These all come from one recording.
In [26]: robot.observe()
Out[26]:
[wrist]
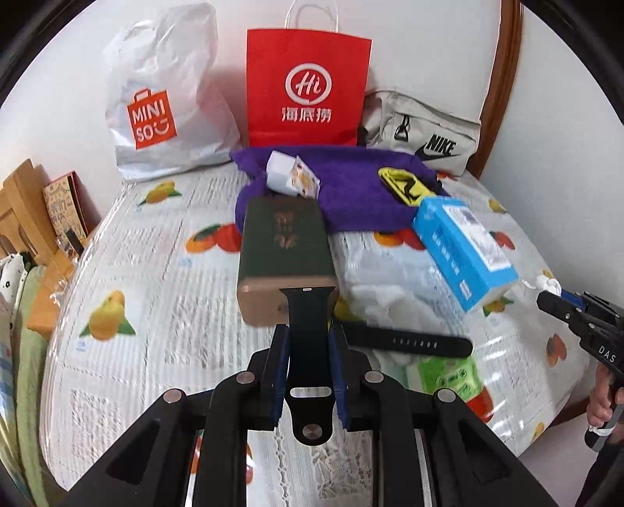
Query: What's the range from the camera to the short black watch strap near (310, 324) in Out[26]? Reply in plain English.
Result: Depth: 121 millimetres.
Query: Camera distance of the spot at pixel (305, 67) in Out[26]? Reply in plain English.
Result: The depth is 315 millimetres.
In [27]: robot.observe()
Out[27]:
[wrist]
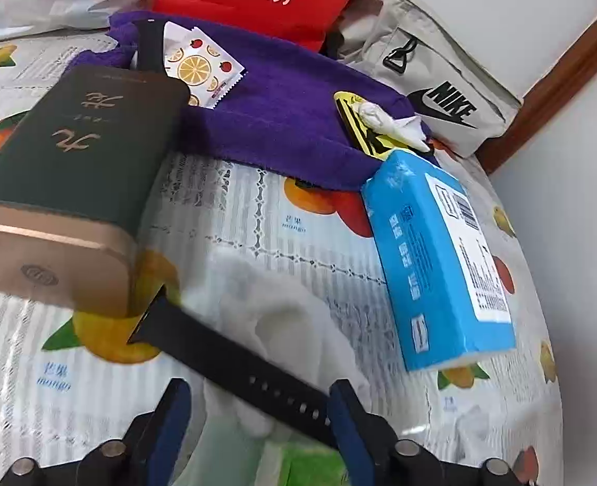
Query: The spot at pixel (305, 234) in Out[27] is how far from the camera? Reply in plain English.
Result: Maybe 219 millimetres.
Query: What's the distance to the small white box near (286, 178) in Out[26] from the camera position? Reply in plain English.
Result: Approximately 319 millimetres.
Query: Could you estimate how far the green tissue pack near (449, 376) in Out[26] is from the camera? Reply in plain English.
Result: About 167 millimetres from the camera.
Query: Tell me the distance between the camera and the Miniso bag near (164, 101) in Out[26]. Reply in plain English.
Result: Somewhere near 249 millimetres.
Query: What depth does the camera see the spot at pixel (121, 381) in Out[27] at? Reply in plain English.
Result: The spot at pixel (121, 381) in Out[27] sits about 117 millimetres away.
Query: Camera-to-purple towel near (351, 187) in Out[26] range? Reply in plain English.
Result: It's about 382 millimetres away.
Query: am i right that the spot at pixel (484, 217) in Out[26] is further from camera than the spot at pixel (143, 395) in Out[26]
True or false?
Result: true
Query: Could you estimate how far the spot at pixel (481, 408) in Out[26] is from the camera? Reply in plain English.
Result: Estimated at 170 millimetres.
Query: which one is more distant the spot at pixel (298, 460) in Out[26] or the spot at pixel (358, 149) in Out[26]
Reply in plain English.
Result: The spot at pixel (358, 149) in Out[26].
